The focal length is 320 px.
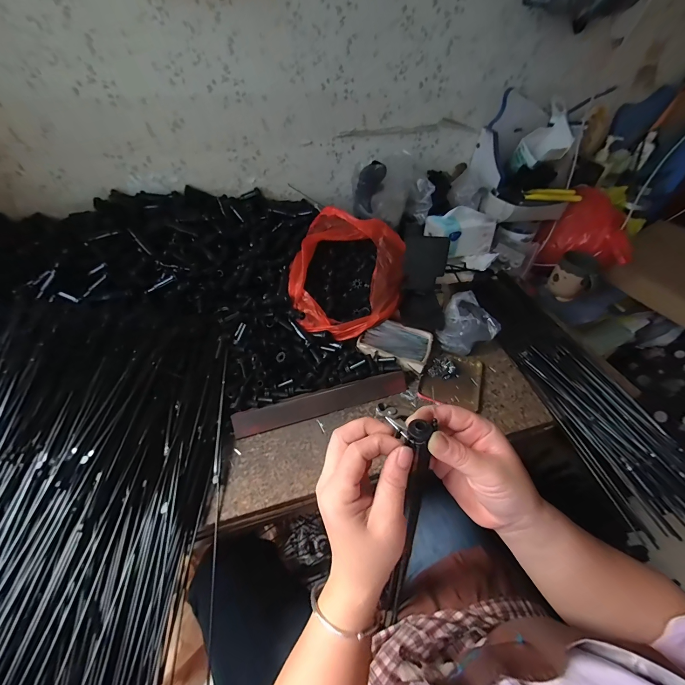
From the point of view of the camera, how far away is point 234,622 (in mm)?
468

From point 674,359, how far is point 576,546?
3.788 feet

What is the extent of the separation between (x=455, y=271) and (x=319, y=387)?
463 millimetres

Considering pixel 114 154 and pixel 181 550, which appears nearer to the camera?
pixel 181 550

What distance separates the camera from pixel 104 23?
1.677 ft

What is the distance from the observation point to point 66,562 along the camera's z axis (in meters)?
0.328

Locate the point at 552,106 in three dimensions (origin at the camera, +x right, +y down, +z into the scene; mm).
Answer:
(520, -583, 785)

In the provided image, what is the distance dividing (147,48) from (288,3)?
0.841 ft

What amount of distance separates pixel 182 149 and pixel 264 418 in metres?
0.585

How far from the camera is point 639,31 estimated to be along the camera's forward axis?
0.741m

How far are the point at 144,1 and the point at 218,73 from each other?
12.7 cm

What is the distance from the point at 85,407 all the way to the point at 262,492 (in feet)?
0.841

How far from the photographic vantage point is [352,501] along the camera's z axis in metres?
0.224

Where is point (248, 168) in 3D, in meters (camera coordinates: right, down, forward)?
(-0.214, -0.395, 0.724)

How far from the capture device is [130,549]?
1.167ft

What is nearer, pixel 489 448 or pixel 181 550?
pixel 489 448

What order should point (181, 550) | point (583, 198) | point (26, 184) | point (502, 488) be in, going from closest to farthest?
point (502, 488) < point (181, 550) < point (26, 184) < point (583, 198)

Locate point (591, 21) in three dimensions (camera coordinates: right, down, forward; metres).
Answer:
(0.517, -0.668, 0.661)

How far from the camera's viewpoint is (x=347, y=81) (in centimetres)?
65.8

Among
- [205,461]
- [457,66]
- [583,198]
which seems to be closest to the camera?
[205,461]

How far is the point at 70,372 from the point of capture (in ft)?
1.420

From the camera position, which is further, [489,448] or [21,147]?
[21,147]

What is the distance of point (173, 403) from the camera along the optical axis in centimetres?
45.5
